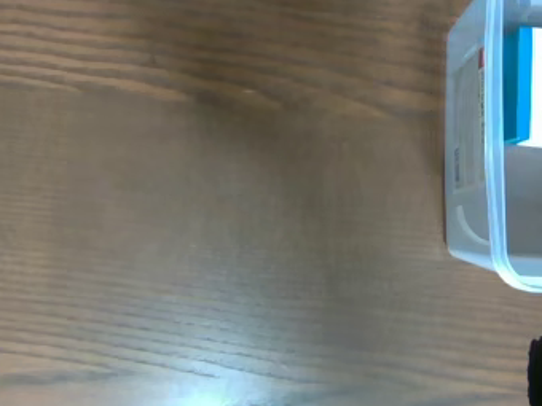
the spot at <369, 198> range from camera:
351 millimeters.
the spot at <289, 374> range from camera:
342 millimeters.
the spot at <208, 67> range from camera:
351 millimeters.
